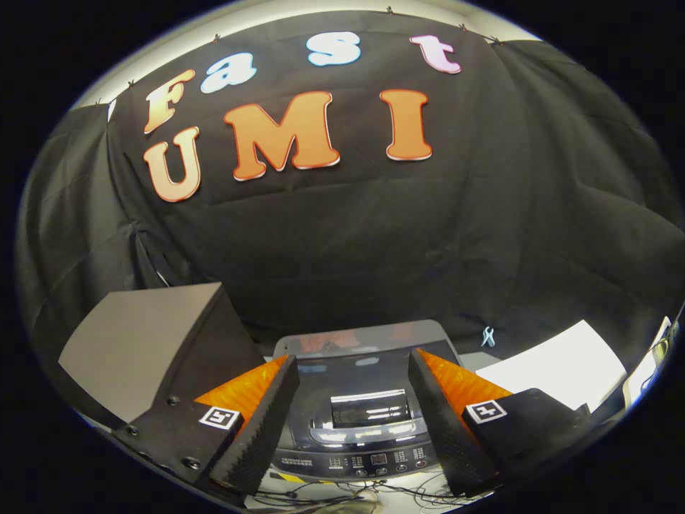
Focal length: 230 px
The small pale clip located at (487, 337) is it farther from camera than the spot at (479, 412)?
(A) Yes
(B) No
A

